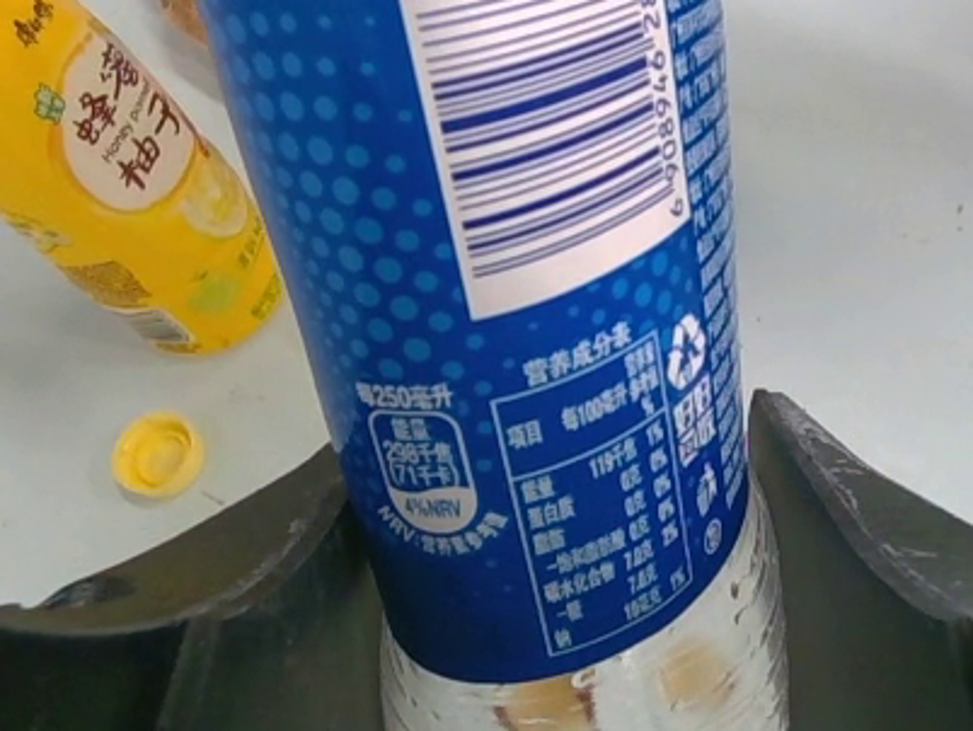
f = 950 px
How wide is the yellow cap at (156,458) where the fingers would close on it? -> 3.3 cm
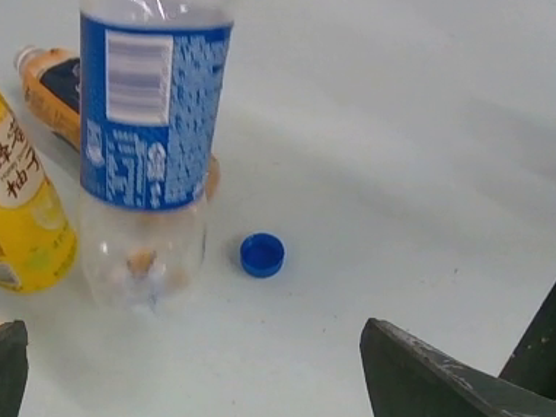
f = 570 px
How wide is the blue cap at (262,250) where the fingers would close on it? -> 2.9 cm
